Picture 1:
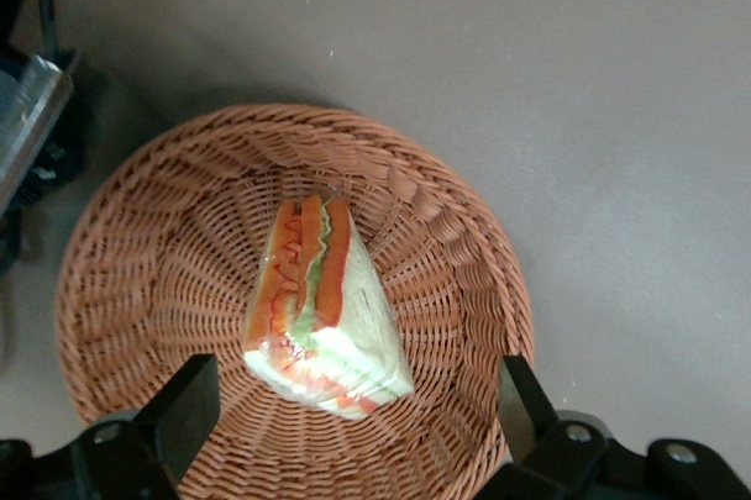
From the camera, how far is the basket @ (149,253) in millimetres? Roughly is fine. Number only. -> 318
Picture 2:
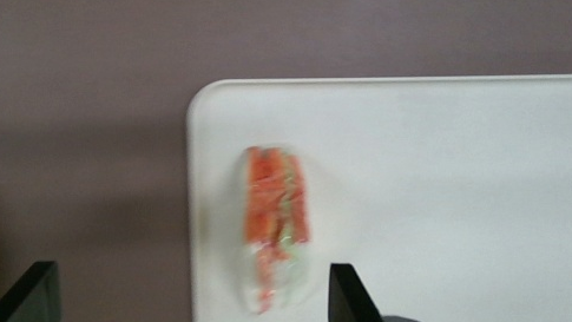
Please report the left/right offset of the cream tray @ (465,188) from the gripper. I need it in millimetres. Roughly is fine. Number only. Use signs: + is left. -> -221
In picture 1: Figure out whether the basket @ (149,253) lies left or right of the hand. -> left
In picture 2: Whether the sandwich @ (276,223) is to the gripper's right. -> Yes.
